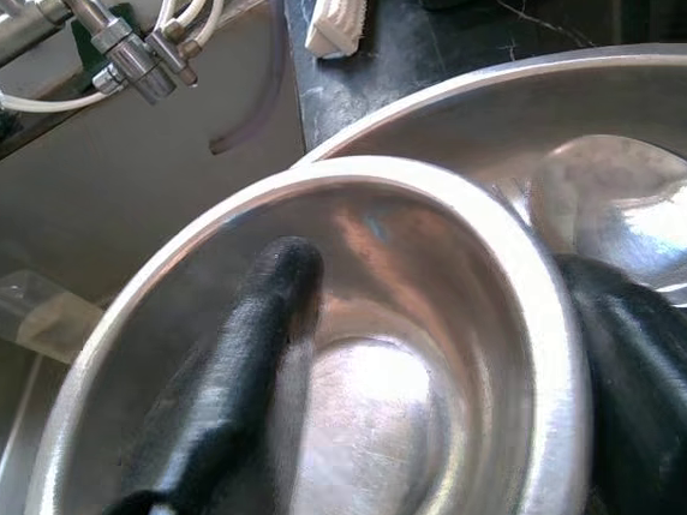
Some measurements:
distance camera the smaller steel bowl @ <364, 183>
It's 10.9 centimeters away.
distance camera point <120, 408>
It's 12.4 centimeters away.
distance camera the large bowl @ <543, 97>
It's 13.4 centimeters away.
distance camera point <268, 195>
It's 12.7 centimeters away.
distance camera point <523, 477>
It's 6.1 centimeters away.
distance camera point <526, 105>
It's 13.7 centimeters away.
